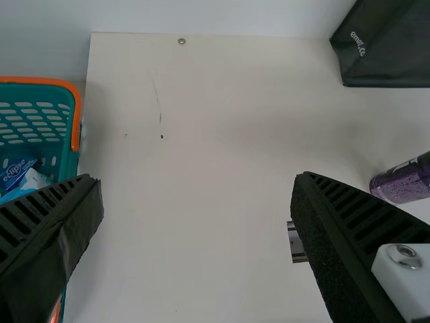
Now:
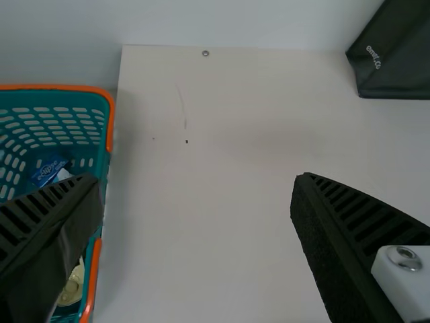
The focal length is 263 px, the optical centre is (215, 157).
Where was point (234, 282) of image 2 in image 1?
[214, 285]
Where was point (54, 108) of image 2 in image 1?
[15, 104]
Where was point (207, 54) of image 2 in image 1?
[183, 42]
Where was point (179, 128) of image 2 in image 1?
[153, 123]
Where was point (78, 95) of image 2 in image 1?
[40, 89]
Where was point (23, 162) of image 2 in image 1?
out of view
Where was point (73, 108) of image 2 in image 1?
[37, 103]
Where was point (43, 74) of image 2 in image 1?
[5, 65]
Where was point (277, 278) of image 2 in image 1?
[259, 279]
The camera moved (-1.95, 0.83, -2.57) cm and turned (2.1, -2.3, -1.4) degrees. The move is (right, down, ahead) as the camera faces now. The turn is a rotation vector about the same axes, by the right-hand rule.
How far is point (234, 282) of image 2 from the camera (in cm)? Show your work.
In image 1: (214, 285)
Lens distortion: small
Without the rotation = (214, 285) rotated by (-2.1, 2.3, 1.4) degrees = (221, 297)
Disparity in y = 297 - 282 = 15 px
Pixels from centre = 297 - 157 = 140 px
Depth = (focal length * move down - pixels from centre * move ahead) / disparity = (263 * 0.83 - 140 * (-2.57)) / 15 = (218.29 - (-359.8)) / 15 = 578.09 / 15 = 38.5 cm
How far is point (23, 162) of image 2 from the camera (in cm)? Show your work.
In image 1: out of view, so can't triangulate
Estimated depth ~ 54.1 cm
